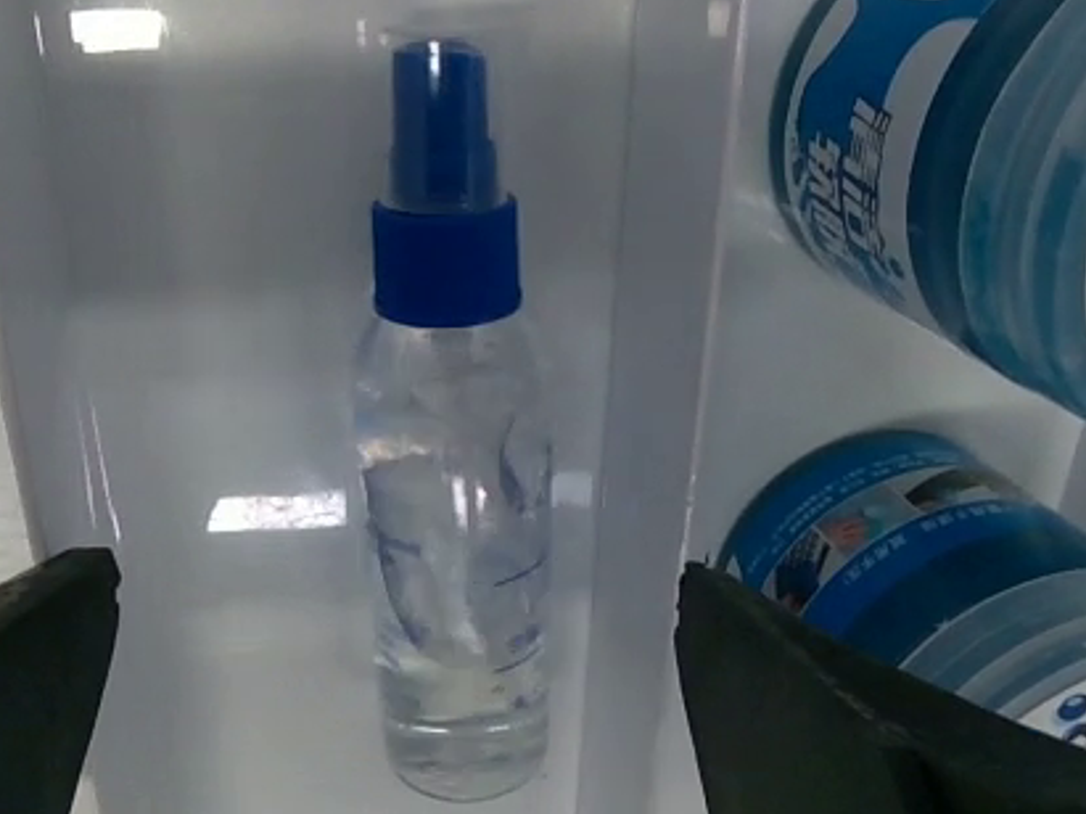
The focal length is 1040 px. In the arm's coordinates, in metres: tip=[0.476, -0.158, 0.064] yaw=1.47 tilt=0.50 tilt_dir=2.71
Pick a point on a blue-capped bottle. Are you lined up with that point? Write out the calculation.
Blue-capped bottle: at (450, 426)
Where the gripper would land: (364, 487)
Error right in the picture ≈ 0.013 m
Error up in the picture ≈ 0.012 m
Picture right, in the arm's axes = (cos(yaw), sin(yaw)) = (cos(1.47), sin(1.47)) = (0.101, 0.995)
Picture up, in the arm's axes = (-sin(yaw), cos(yaw)) = (-0.995, 0.101)
Move = error right × picture right + error up × picture up = 0.013 × (0.101, 0.995) + 0.012 × (-0.995, 0.101) = (-0.011, 0.014) m
Goal = tip + move = (0.476, -0.158) + (-0.011, 0.014) = (0.465, -0.144) m
Distance to move = √((-0.011)² + 0.014²) = 0.018 m
Lined up (within 0.02 m)? 0.018 < 0.02, so yes
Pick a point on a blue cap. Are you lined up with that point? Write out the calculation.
Blue cap: at (445, 228)
Where the gripper would land: (364, 487)
Error right in the picture ≈ 0.012 m
Error up in the picture ≈ 0.044 m
Picture right, in the arm's axes = (cos(yaw), sin(yaw)) = (cos(1.47), sin(1.47)) = (0.101, 0.995)
Picture up, in the arm's axes = (-sin(yaw), cos(yaw)) = (-0.995, 0.101)
Move = error right × picture right + error up × picture up = 0.012 × (0.101, 0.995) + 0.044 × (-0.995, 0.101) = (-0.043, 0.016) m
Goal = tip + move = (0.476, -0.158) + (-0.043, 0.016) = (0.433, -0.142) m
Distance to move = √((-0.043)² + 0.016²) = 0.046 m
Lined up (within 0.02 m)? 0.046 ≥ 0.02, so no
